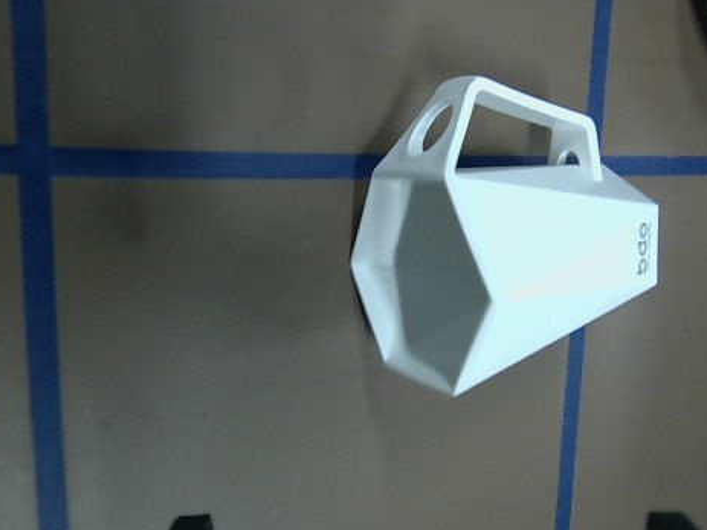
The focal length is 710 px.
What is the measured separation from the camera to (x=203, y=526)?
0.460ft

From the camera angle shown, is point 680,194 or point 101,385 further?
point 680,194

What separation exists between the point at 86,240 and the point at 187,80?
67 millimetres

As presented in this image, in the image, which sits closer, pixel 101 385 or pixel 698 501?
pixel 101 385

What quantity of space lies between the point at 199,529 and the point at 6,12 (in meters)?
0.182

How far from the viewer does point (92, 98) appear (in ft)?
0.806

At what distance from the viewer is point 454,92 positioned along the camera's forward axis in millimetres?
254

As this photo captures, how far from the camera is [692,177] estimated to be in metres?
0.362

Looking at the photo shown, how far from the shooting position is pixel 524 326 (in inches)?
9.77

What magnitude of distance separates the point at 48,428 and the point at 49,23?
14.1cm

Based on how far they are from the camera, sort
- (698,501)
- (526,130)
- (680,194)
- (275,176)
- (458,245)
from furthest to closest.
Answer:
(698,501) → (680,194) → (526,130) → (275,176) → (458,245)

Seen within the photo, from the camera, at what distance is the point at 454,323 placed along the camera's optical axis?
24.4 cm

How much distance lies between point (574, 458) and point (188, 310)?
218 mm

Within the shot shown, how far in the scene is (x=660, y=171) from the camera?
0.352 metres

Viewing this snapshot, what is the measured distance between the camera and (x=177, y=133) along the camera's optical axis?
0.259 metres

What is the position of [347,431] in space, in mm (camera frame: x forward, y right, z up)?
(309, -3, -73)

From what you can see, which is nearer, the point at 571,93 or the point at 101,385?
the point at 101,385

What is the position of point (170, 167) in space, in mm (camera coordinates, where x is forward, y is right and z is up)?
(260, -67, 36)

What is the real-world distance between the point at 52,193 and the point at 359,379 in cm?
14.2

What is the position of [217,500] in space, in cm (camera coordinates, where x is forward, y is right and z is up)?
(29.0, -5.5, -9.6)

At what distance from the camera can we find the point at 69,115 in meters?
0.244

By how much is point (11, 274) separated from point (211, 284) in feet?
0.224

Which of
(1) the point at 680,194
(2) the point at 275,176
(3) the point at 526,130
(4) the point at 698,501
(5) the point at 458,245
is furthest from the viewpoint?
(4) the point at 698,501
